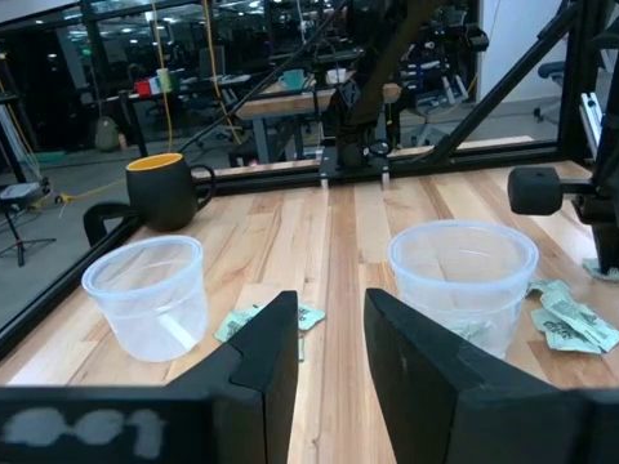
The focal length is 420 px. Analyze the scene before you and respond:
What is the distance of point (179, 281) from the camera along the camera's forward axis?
0.34 meters

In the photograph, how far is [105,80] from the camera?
4.56 metres

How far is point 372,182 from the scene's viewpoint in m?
0.74

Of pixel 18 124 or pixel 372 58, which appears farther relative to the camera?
pixel 18 124

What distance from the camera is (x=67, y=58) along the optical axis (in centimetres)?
455.6

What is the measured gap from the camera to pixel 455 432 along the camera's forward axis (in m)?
0.06

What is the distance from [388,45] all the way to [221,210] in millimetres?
367

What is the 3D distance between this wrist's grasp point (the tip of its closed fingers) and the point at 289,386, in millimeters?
32

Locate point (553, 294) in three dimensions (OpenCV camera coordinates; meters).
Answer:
(0.211, 0.054, 0.364)

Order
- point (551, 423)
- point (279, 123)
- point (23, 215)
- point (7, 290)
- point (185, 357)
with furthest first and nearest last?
1. point (23, 215)
2. point (7, 290)
3. point (279, 123)
4. point (185, 357)
5. point (551, 423)

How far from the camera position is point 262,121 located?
6.414 ft

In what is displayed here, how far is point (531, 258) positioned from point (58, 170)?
18.885 feet

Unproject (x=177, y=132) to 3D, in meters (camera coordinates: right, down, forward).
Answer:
(-1.493, -1.126, 4.669)

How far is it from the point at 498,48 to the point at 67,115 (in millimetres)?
4715

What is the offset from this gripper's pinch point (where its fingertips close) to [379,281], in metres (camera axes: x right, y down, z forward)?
(0.068, 0.033, 0.341)

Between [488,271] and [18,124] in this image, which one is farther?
[18,124]

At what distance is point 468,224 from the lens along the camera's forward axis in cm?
33.6

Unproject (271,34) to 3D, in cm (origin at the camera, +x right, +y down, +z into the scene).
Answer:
(-36.0, -186.0, 392.0)

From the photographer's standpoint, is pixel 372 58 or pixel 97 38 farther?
pixel 97 38

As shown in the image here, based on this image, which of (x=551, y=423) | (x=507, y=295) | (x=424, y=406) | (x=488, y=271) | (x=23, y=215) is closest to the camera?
(x=551, y=423)

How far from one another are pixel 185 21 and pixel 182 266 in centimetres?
467.8

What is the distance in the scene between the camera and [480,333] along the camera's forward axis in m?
0.29

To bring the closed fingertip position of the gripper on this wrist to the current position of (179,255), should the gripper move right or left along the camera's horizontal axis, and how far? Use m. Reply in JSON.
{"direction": "left", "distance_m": 0.134}

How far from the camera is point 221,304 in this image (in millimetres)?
447

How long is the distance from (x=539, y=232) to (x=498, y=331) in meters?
0.26

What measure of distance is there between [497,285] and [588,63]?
58.1 cm

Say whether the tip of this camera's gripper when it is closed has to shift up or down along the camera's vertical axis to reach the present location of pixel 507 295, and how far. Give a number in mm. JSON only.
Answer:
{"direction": "down", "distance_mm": 22}
